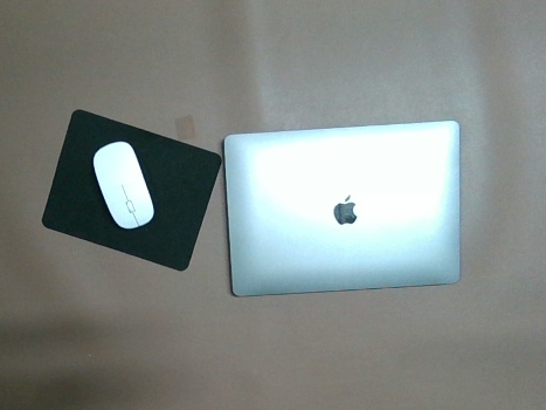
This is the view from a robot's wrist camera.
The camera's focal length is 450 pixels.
the silver laptop physical width:
206mm
the silver laptop tip-to-tip length:
300mm
